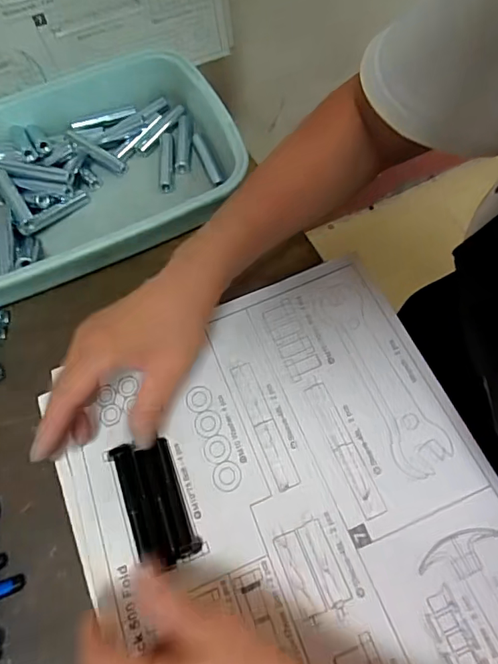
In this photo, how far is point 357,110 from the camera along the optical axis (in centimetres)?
36.0

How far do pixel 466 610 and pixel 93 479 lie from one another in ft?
0.860

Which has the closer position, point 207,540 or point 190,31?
point 207,540

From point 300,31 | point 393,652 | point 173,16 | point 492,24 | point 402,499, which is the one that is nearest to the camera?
point 492,24

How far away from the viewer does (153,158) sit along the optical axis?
0.537m

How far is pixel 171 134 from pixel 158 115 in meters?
0.036

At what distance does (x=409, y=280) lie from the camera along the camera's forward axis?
3.504 feet

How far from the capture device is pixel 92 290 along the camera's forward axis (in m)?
0.468

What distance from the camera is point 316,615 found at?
33.5cm

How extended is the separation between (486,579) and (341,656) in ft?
0.336

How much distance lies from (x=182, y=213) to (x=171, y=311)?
4.97 inches

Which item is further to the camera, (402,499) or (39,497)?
(39,497)

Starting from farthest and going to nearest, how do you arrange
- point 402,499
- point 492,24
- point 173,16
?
point 173,16
point 402,499
point 492,24

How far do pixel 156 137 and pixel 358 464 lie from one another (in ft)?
1.315

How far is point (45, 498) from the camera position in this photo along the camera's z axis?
0.393 meters

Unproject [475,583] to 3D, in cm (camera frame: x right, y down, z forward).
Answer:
(14.2, 15.6, 33.5)

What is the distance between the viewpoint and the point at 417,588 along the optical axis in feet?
1.104

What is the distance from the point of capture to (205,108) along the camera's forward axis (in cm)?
50.7

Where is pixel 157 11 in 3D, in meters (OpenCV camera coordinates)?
(-0.105, -0.369, 0.536)

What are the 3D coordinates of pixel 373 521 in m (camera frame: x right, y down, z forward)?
(0.084, 0.126, 0.353)

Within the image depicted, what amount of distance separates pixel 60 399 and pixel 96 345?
0.039m

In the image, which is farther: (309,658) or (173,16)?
(173,16)

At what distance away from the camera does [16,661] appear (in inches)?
13.74
